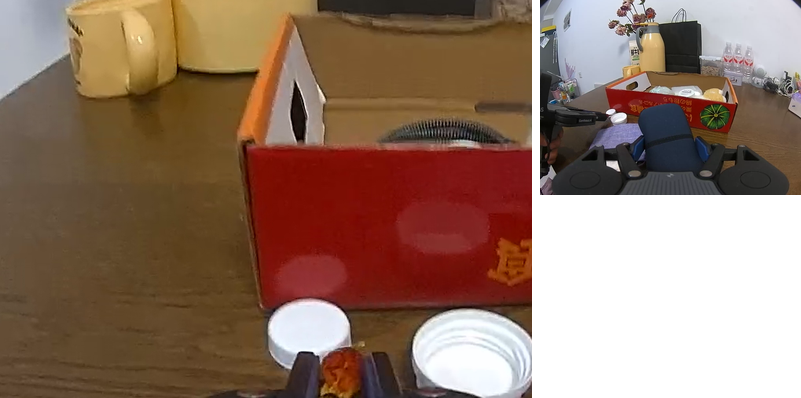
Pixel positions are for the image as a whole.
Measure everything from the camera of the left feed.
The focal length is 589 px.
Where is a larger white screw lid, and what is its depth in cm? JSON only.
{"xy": [473, 356], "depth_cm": 18.7}
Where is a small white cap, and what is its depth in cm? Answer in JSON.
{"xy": [309, 333], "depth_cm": 20.4}
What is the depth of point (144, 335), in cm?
21.8
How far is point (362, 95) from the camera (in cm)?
41.3
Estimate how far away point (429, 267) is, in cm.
21.4
